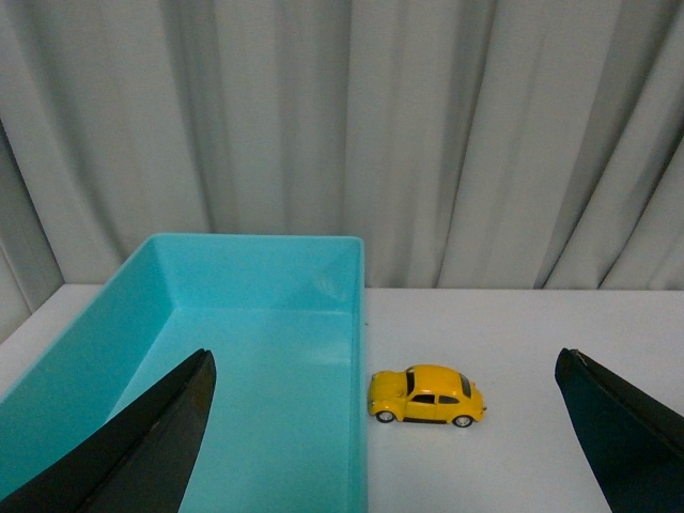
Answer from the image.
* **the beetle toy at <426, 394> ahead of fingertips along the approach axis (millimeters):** 192
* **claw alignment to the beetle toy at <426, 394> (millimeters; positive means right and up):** (67, -222)
